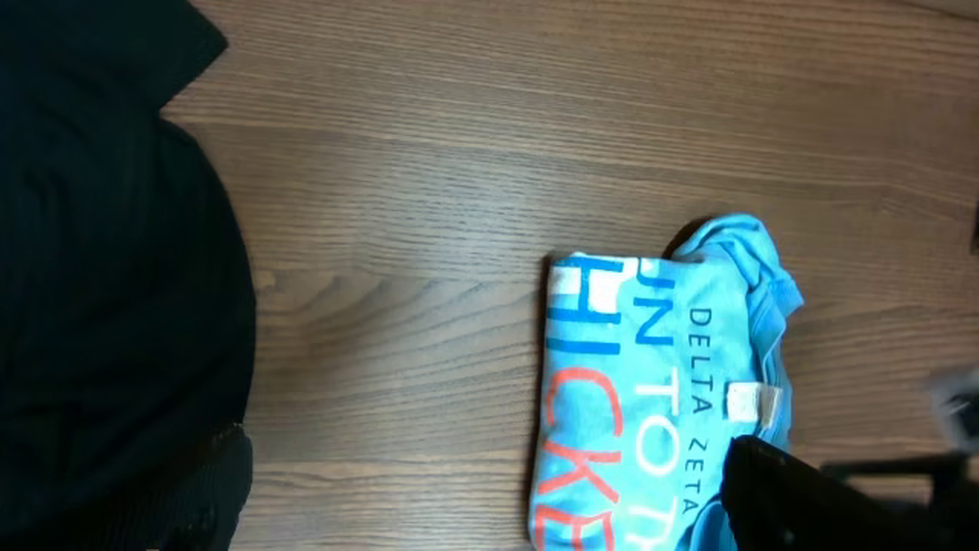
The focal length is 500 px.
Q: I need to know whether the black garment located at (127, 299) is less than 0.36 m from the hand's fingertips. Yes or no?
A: yes
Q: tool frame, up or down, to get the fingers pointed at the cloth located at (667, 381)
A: down
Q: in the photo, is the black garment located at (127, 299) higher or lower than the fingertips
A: higher
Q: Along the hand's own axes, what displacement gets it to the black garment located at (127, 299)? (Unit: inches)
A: 8.1 in left, 2.5 in down, 6.9 in forward
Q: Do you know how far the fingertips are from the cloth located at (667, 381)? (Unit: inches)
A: roughly 10.5 in
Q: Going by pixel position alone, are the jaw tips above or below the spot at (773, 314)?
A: below
